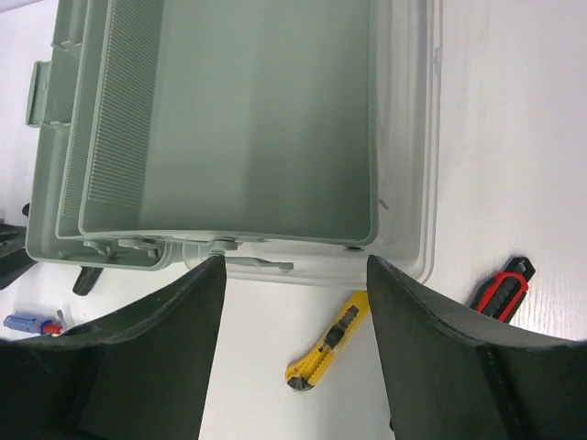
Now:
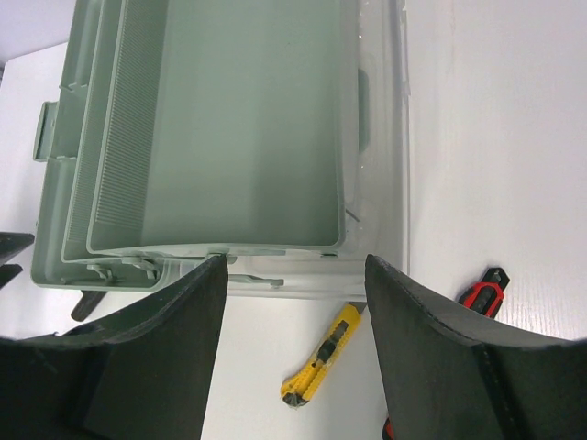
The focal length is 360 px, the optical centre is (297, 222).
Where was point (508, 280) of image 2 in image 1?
[534, 270]
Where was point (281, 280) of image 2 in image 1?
[290, 264]
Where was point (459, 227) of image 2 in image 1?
[482, 212]
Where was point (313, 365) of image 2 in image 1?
[320, 350]
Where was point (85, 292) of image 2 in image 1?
[85, 268]
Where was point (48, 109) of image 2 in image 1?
[40, 70]
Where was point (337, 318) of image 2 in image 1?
[347, 303]
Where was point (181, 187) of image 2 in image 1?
[184, 162]
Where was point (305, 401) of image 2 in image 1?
[311, 385]
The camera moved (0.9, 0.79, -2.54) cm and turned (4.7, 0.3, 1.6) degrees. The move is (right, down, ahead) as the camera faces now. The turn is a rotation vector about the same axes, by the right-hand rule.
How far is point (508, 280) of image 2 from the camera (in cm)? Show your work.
Match in image 1: (534, 270)
Lens distortion: small
With the camera's turn undone = (534, 270) rotated by (-4.7, -0.3, -1.6) degrees = (536, 294)
Parallax in x = 536 - 508 = 28 px
Pixels from centre = 536 - 297 = 239 px
Depth = (focal length * move right - pixels from centre * move ahead) / parallax = (360 * 0.9 - 239 * (-2.54)) / 28 = (324 - (-607.06)) / 28 = 931.06 / 28 = 33.3 cm
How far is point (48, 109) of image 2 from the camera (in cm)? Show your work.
Match in image 1: (40, 70)
Lens distortion: small
With the camera's turn undone = (40, 70) rotated by (-4.7, -0.3, -1.6) degrees = (41, 110)
Parallax in x = 41 - 48 = -7 px, too small to triangulate
Depth by eye ≈ 50.6 cm
